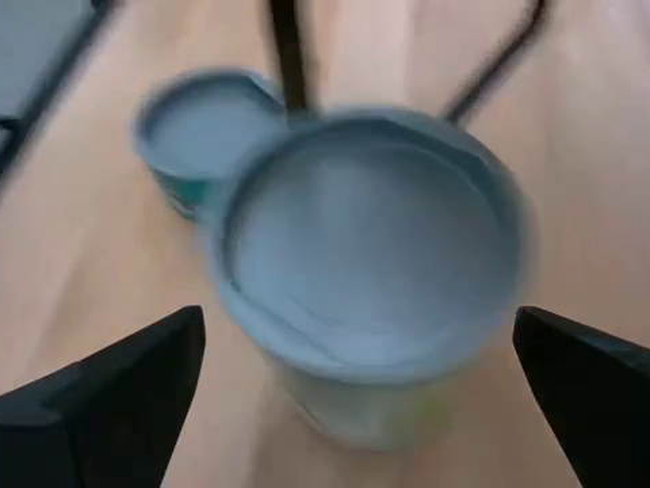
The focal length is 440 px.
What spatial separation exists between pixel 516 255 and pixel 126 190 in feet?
0.596

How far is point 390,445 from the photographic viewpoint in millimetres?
140

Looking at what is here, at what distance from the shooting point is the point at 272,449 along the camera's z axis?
0.141 m

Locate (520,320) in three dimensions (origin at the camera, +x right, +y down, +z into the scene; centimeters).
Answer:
(4.7, 1.8, 10.6)

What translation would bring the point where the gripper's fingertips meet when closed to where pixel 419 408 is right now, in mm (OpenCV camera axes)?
(21, 35, 37)

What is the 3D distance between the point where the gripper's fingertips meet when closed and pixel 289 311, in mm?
31

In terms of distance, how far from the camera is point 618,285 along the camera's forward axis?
0.165 metres

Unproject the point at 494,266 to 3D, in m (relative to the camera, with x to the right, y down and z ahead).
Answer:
(0.032, 0.004, 0.083)

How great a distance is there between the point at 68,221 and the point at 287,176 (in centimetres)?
14.6

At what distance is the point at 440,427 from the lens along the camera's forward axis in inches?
5.60

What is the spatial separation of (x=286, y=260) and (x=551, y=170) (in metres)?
0.158

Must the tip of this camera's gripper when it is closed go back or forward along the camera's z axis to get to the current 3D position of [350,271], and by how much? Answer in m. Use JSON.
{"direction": "back", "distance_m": 0.021}

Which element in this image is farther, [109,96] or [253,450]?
[109,96]

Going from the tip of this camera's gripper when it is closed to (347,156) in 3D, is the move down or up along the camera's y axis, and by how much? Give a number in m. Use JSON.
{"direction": "up", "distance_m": 0.039}

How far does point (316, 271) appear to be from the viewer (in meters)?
0.089

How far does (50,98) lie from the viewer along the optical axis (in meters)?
0.249

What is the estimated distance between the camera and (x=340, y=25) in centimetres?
26.8

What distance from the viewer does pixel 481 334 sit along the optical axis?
0.251 feet

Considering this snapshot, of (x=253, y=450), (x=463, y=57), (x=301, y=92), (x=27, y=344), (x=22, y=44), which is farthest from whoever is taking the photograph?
(x=22, y=44)

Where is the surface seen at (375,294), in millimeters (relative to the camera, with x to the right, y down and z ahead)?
(10, 10, 85)

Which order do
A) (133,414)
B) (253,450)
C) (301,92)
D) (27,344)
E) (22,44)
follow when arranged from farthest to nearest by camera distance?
(22,44), (27,344), (253,450), (301,92), (133,414)

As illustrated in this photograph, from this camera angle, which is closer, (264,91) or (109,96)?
(264,91)

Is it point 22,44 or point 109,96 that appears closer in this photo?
point 109,96

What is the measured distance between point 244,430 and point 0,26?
0.320 metres

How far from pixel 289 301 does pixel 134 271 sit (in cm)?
12.1

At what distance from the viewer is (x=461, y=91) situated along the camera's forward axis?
0.229 metres

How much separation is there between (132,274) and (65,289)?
2.7 cm
